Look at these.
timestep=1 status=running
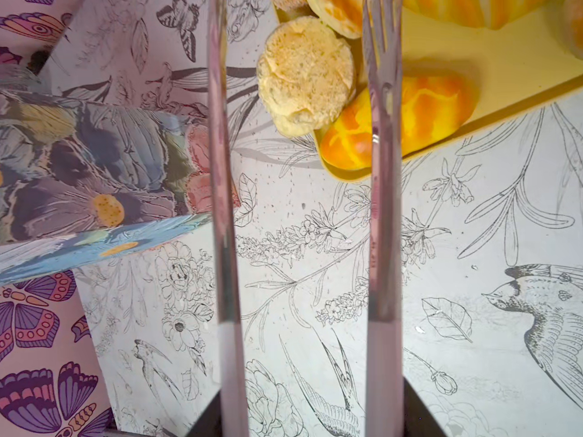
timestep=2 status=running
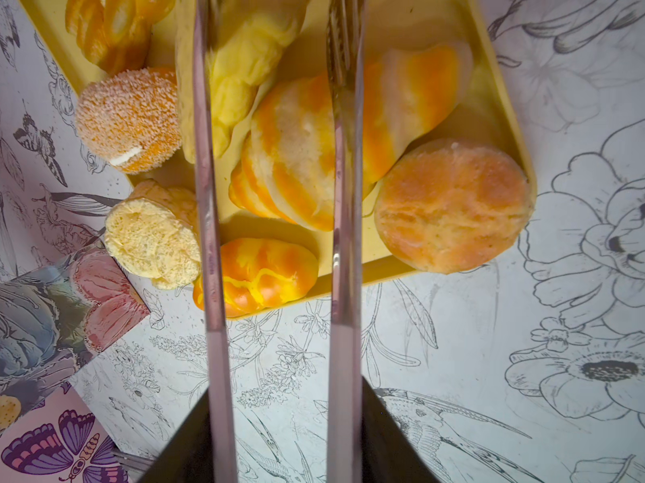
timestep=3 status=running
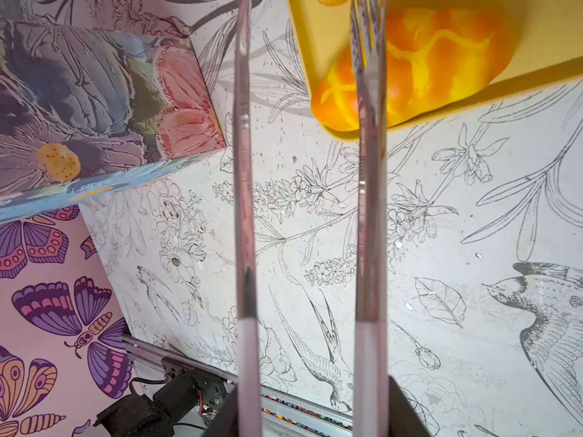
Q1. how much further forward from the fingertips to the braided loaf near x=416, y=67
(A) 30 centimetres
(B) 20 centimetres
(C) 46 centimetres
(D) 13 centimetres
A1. (D) 13 centimetres

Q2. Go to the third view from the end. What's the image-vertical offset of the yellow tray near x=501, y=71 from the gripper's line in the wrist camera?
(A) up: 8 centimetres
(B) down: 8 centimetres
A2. (A) up: 8 centimetres

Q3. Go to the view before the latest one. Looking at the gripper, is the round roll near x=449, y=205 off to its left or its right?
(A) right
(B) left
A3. (A) right

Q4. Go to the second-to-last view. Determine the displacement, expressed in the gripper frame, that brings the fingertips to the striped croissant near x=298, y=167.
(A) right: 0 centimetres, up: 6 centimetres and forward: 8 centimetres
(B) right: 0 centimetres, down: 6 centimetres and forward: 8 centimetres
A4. (A) right: 0 centimetres, up: 6 centimetres and forward: 8 centimetres

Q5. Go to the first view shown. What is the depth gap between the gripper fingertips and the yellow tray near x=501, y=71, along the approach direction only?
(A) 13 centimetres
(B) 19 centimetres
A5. (B) 19 centimetres

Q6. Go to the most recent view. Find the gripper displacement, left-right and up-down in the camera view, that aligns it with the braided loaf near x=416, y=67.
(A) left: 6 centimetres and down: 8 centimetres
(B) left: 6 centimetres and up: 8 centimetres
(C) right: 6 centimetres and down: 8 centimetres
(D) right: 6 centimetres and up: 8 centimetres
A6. (D) right: 6 centimetres and up: 8 centimetres

